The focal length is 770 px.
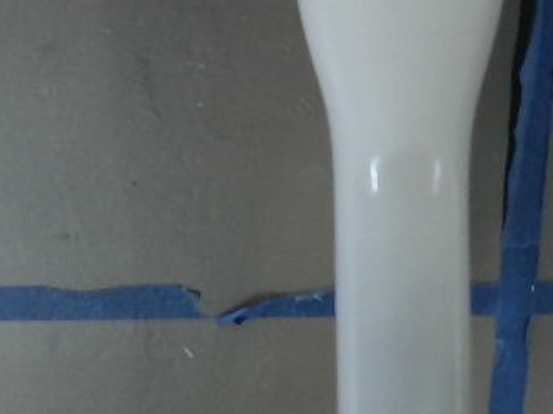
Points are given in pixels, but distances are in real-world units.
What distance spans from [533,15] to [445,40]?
63mm

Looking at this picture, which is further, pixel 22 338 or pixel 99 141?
pixel 22 338

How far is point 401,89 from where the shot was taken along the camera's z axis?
121mm

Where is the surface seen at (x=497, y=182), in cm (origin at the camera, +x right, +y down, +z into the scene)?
(5.5, -0.6, 18.7)

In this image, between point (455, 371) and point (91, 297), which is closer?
point (455, 371)

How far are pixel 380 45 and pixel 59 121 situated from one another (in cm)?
9.6

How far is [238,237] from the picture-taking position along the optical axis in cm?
19.7

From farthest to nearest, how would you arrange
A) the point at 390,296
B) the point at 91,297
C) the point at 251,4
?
the point at 91,297 > the point at 251,4 > the point at 390,296

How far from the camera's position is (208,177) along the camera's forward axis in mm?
192

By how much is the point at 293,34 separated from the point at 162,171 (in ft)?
0.152

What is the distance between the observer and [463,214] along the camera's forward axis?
0.414ft

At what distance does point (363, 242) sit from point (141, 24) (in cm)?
8.5

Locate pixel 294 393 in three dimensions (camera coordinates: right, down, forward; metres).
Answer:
(0.005, 0.051, 0.213)

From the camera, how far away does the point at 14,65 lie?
185 mm

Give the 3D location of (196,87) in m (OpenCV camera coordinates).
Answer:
(-0.019, -0.028, 0.184)

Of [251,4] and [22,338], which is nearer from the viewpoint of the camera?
[251,4]

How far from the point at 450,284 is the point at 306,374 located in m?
0.095

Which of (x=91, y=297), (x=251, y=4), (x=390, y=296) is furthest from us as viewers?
(x=91, y=297)

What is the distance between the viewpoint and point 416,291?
0.123 m

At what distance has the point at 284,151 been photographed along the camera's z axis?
0.188m

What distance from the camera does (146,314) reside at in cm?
20.6

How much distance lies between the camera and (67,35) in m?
0.181

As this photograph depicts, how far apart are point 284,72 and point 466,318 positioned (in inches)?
3.13
